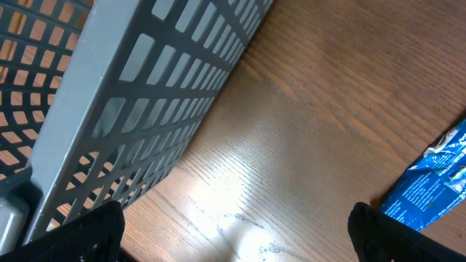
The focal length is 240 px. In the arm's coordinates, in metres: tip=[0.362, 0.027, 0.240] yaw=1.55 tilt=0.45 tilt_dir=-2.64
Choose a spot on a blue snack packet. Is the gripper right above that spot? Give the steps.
Blue snack packet: pixel (429, 190)
Spot straight below the gripper: (274, 142)
Error right in the picture ≈ 0.184 m
Error up in the picture ≈ -0.045 m
Picture right, in the arm's axes = (cos(yaw), sin(yaw)) = (cos(1.55), sin(1.55)) = (0.021, 1.000)
Picture up, in the arm's axes = (-sin(yaw), cos(yaw)) = (-1.000, 0.021)
Move = error right × picture right + error up × picture up = 0.184 × (0.021, 1.000) + (-0.045) × (-1.000, 0.021) = (0.049, 0.183) m
Goal = tip + move = (0.362, 0.027) + (0.049, 0.183) = (0.411, 0.210) m
Length of the move = √(0.049² + 0.183²) = 0.189 m
Lined up (within 0.02 m)? 0.189 ≥ 0.02, so no
